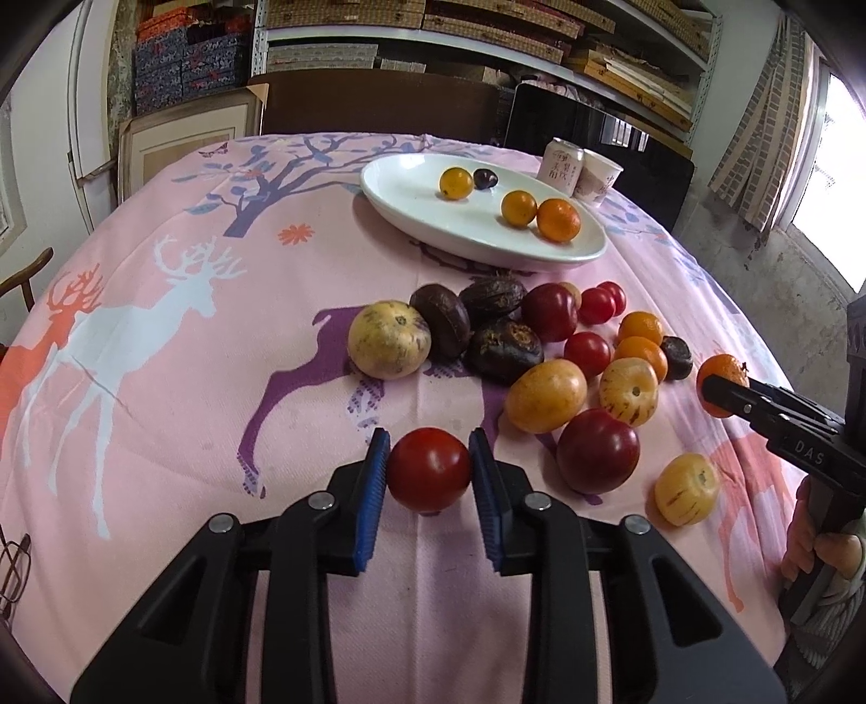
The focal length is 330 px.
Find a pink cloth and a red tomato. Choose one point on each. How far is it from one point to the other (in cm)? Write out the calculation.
Pink cloth: at (203, 353), depth: about 16.2 cm
Red tomato: at (428, 473), depth: about 10.5 cm
Offset across the image: about 13.6 cm
Depth offset = 16.2 - 10.5 = 5.7 cm
Straight-line distance = sqrt(offset across the image^2 + depth offset^2) = sqrt(13.6^2 + 5.7^2) = 14.7 cm
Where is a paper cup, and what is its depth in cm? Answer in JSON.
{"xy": [599, 172], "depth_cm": 41.6}
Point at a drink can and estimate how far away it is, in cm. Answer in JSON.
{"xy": [561, 169], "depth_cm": 42.3}
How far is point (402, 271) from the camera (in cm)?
24.1
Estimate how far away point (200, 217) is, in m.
0.260
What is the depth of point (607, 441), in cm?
12.9
